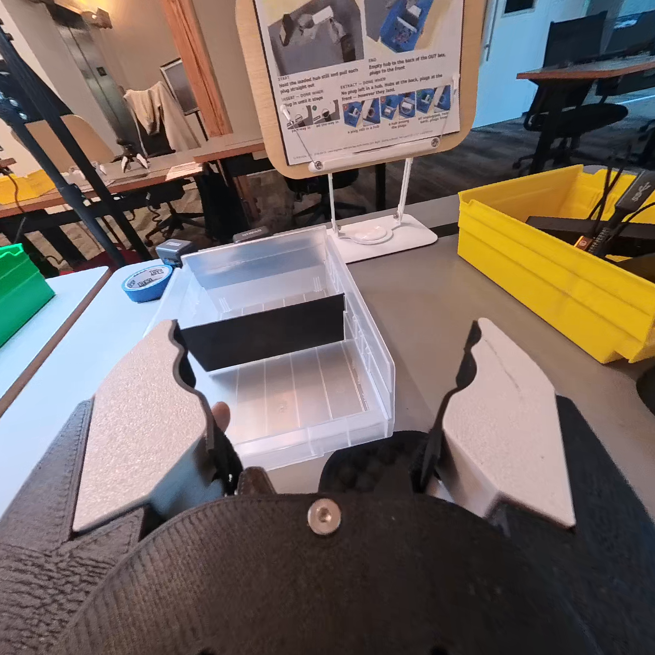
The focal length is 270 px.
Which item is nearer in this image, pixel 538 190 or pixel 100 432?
pixel 100 432

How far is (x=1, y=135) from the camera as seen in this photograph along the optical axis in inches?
120.10

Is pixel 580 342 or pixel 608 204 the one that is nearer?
pixel 580 342

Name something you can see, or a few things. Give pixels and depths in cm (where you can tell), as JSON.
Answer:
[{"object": "grey table", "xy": [425, 304], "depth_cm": 39.6}, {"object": "white stand", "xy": [386, 237], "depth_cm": 54.8}, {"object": "instruction board", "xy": [361, 81], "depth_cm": 40.0}, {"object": "green bin", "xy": [21, 287], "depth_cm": 48.9}, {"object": "clear plastic bin", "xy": [375, 354]}, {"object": "blue tape roll", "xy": [147, 281], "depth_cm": 53.6}]

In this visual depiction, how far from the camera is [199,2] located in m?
4.59

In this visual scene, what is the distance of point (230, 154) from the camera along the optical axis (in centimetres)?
142.8

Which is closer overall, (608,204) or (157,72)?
(608,204)

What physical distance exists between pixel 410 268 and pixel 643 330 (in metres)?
0.29

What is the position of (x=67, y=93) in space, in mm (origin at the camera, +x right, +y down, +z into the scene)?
(-3197, -2874, 3373)

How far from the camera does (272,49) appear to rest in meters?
0.38

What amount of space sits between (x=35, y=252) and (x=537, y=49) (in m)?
6.23

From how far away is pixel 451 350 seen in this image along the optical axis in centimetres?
32.8

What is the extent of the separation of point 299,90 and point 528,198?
388 millimetres

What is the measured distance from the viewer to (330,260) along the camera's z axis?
1.237 feet

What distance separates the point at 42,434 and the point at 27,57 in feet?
16.45

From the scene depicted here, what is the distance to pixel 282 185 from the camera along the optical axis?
139.23 inches

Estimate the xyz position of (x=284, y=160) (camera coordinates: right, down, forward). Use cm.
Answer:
(-7.0, -26.7, 44.0)

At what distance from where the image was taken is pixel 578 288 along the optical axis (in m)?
0.28
